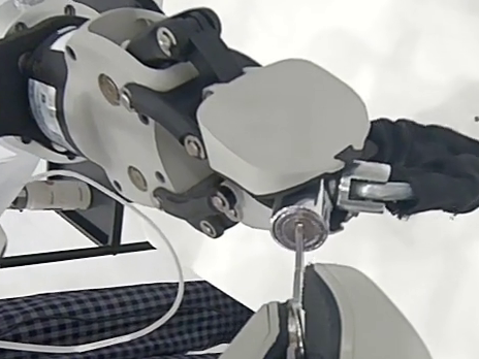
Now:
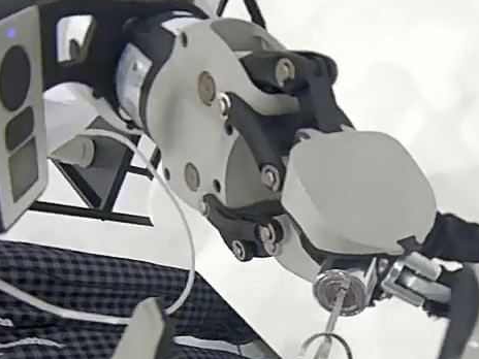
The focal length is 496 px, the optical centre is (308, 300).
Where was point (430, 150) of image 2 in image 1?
[388, 94]
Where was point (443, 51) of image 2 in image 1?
out of view
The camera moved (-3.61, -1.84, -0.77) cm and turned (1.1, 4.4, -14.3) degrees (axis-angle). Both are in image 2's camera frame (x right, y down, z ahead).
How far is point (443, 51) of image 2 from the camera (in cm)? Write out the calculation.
Same point in image 1: out of view, so can't triangulate
Estimated depth ≈ 49.0 cm
